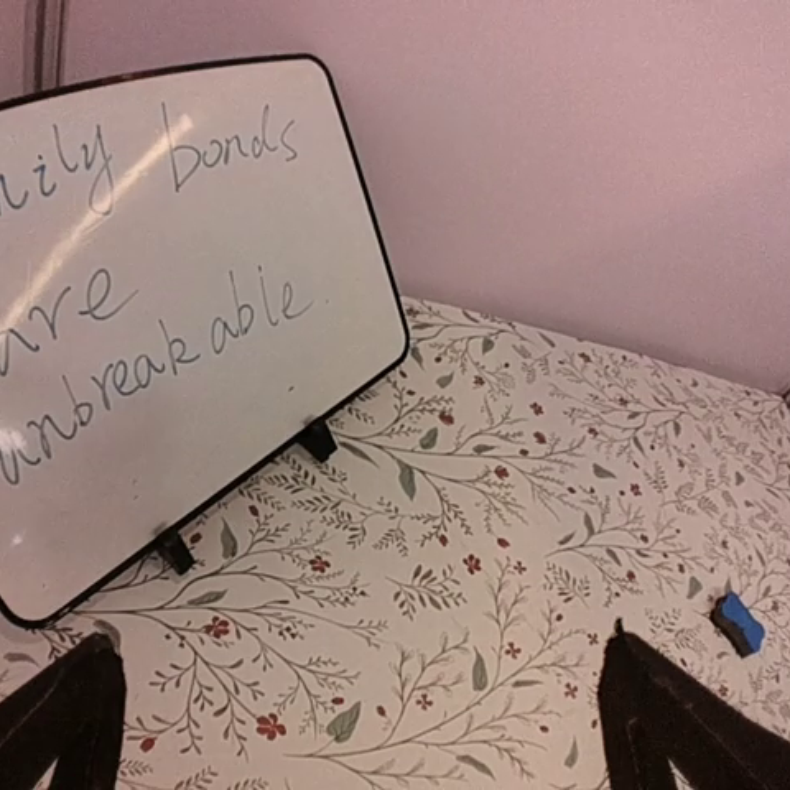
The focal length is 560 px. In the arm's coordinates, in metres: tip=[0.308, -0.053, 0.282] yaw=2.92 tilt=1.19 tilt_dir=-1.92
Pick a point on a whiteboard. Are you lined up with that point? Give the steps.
Whiteboard: pixel (114, 283)
Spot straight below the gripper: (225, 752)
Error right in the picture ~ -0.118 m
Error up in the picture ~ 0.237 m
Picture right, in the arm's axes = (cos(yaw), sin(yaw)) = (cos(2.92), sin(2.92)) = (-0.976, 0.220)
Picture up, in the arm's axes = (-sin(yaw), cos(yaw)) = (-0.220, -0.976)
Move = error right * picture right + error up * picture up = -0.118 * (-0.976, 0.220) + 0.237 * (-0.220, -0.976) = (0.063, -0.257) m
Goal = tip + move = (0.308, -0.053) + (0.063, -0.257) = (0.371, -0.310) m
Length of the move = sqrt(0.063**2 + (-0.257)**2) = 0.265 m
Lined up (within 0.02 m)? 0.265 >= 0.02, so no
